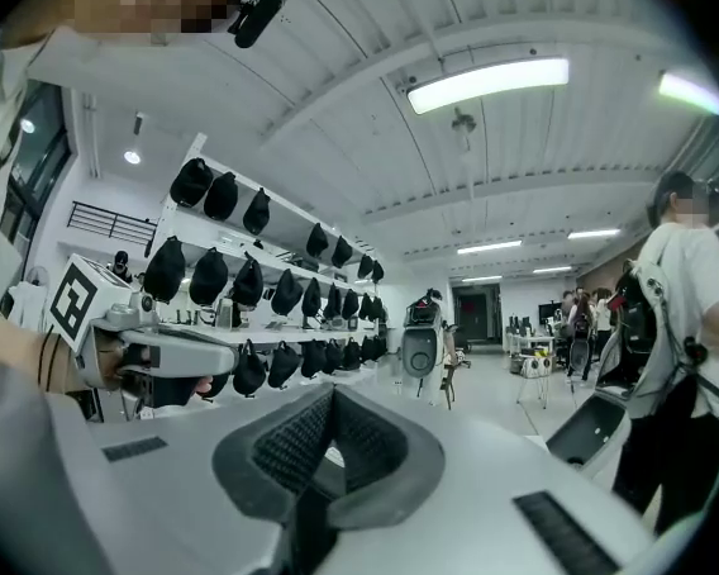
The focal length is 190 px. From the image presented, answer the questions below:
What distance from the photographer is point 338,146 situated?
5.928 ft

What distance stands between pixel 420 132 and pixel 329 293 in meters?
1.838

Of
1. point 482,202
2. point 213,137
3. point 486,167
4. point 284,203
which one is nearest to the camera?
point 284,203

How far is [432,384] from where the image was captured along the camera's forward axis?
5.418 feet

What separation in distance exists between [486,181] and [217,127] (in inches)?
130.23

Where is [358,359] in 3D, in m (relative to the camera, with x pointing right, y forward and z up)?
(0.001, 1.592, -0.618)

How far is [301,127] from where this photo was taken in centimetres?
151.2

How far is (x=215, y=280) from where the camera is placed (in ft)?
2.181

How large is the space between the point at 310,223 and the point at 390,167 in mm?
1482

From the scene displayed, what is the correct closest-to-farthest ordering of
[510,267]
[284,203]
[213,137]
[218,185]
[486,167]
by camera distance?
[218,185] → [284,203] → [213,137] → [486,167] → [510,267]

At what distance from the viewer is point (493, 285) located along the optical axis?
16.956 feet

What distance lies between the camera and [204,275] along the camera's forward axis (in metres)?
0.638

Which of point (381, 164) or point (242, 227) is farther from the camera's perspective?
point (381, 164)

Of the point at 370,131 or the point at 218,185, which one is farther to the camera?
the point at 370,131

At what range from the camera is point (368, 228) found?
11.714 ft

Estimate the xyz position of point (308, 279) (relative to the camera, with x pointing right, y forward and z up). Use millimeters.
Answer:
(-351, 1274, 57)

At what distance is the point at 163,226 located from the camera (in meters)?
0.530

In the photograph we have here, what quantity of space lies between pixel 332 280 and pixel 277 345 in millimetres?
657

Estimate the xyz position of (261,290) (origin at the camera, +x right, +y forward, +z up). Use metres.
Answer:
(-0.501, 0.898, -0.016)

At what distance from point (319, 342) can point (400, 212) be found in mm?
2428

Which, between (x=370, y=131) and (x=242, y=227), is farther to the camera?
(x=370, y=131)

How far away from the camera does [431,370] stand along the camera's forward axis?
1585mm

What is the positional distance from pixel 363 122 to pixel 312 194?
4.406ft
